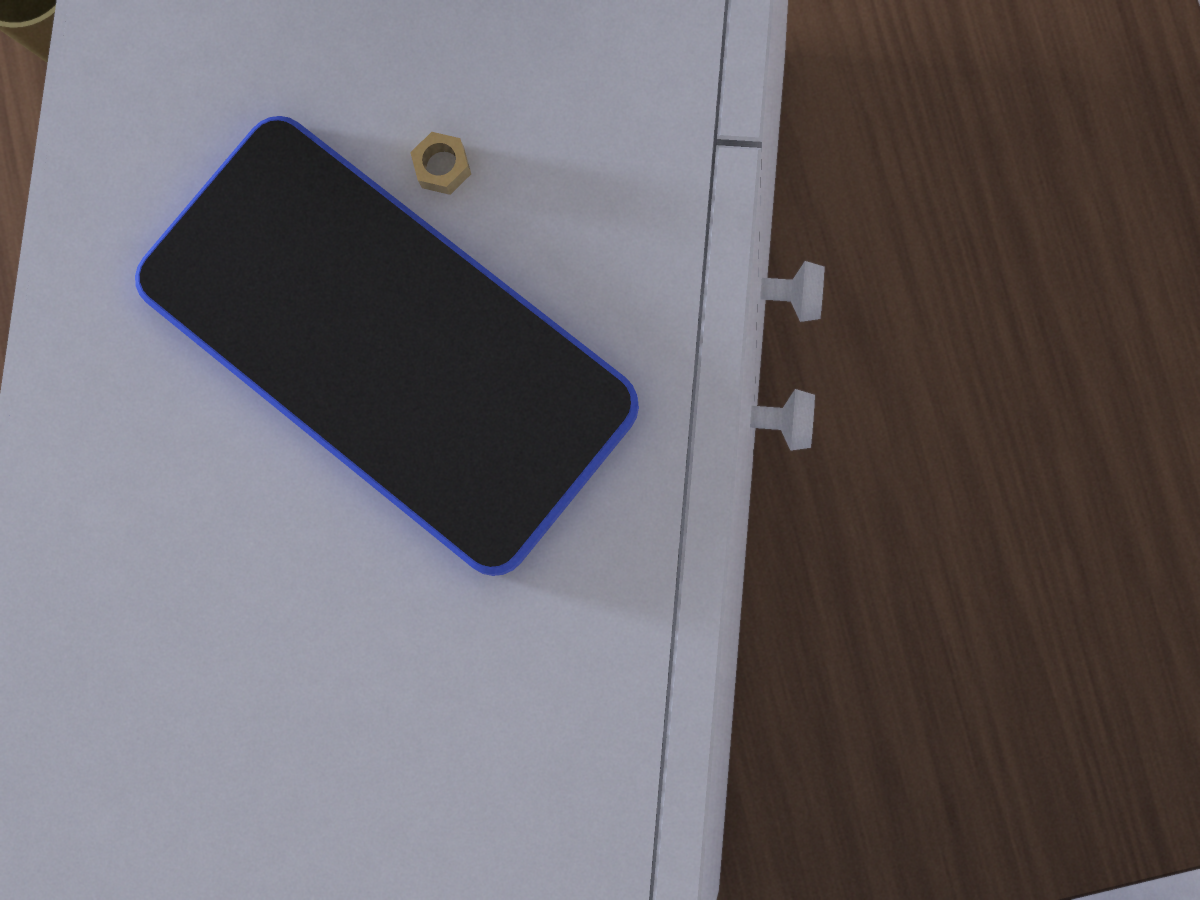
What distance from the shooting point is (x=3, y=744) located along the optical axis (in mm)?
590

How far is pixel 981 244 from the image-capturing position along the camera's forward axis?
1.196m

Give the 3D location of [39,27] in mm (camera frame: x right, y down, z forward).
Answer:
(-332, -250, 1161)

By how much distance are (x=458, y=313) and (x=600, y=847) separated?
6.48 inches

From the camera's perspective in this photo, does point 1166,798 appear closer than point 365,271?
No

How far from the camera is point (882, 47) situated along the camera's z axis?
48.11 inches

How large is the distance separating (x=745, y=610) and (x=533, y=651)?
0.596 metres

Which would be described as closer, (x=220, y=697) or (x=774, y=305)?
(x=220, y=697)

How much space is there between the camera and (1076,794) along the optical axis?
44.76 inches

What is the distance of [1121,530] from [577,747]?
0.664 meters

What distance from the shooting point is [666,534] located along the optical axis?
1.924 feet

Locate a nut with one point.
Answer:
(432,148)

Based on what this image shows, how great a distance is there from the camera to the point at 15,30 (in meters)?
1.160

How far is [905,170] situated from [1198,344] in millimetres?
205

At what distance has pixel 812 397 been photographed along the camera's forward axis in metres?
0.881

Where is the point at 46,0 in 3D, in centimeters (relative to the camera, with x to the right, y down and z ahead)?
(-35.2, -28.6, 124.7)

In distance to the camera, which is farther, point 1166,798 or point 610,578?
point 1166,798

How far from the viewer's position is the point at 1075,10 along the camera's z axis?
1217mm
